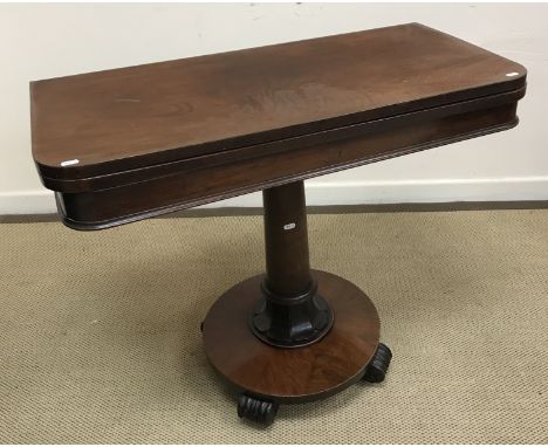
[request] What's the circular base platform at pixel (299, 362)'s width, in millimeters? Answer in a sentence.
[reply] Measured across, the circular base platform at pixel (299, 362) comes to 403 mm.
